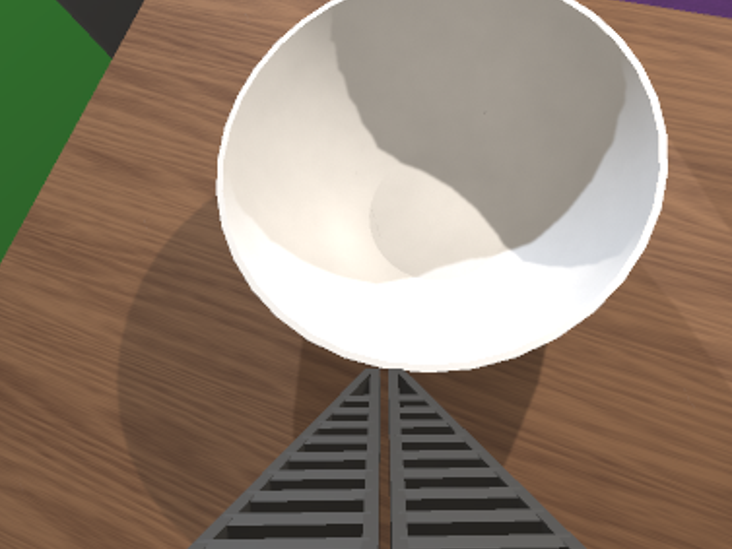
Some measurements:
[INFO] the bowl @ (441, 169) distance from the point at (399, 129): 3.5 cm
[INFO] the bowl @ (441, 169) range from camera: 30.7 cm
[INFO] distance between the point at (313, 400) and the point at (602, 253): 16.3 cm
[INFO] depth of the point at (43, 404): 31.6 cm
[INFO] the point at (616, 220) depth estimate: 23.7 cm
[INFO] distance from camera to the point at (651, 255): 27.3 cm
